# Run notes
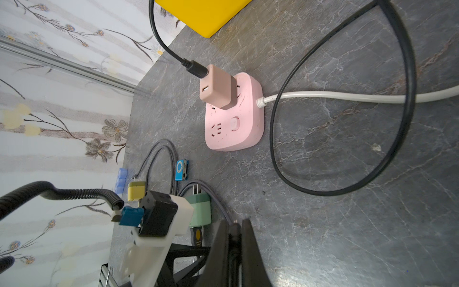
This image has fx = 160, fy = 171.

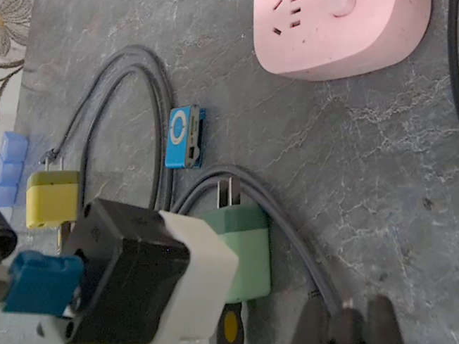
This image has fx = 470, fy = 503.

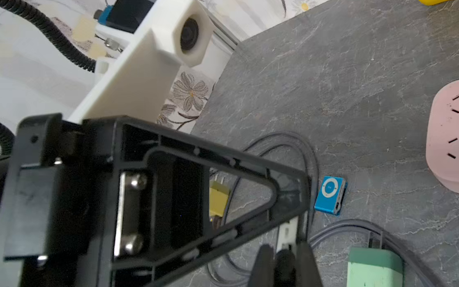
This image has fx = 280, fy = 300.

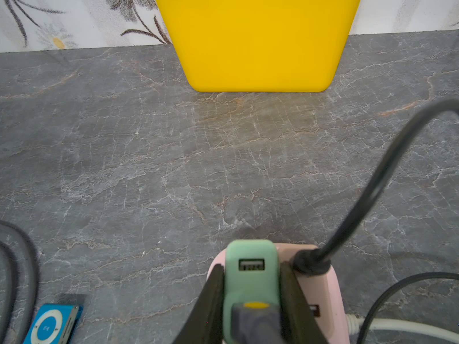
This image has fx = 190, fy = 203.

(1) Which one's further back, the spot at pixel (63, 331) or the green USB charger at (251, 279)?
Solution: The spot at pixel (63, 331) is deeper.
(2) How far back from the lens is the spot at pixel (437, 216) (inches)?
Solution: It's roughly 6.4 inches from the lens.
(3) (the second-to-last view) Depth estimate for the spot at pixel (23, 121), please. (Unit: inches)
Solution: The depth is 4.4 inches.
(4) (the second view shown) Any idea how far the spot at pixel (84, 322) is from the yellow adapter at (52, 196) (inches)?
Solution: ~14.9 inches
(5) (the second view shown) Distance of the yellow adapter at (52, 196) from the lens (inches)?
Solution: Around 20.3 inches.
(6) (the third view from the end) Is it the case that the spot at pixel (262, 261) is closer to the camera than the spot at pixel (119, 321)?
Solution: No.
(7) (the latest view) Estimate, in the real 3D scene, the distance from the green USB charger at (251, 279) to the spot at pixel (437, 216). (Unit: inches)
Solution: I'd say 8.0 inches.
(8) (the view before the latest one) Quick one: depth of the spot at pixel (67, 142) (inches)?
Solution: Close to 4.4 inches.
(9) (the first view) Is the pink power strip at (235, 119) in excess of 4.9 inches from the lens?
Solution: Yes.
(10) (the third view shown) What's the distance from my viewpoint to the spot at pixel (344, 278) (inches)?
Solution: Depth: 10.7 inches.
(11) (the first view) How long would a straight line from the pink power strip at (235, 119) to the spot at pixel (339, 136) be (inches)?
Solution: It's about 4.5 inches.
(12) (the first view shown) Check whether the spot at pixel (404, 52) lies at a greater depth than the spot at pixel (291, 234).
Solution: No.
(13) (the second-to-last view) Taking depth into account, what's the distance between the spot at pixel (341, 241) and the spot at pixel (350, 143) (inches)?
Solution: The distance is about 4.4 inches.
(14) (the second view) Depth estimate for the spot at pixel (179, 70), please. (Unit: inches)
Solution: Around 15.2 inches.
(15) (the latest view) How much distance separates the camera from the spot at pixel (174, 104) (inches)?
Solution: The spot at pixel (174, 104) sits about 11.4 inches away.
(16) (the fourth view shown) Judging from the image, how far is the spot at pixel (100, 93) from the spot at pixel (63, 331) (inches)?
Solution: 11.5 inches
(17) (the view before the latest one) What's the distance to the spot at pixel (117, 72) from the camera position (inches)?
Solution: About 5.3 inches from the camera.
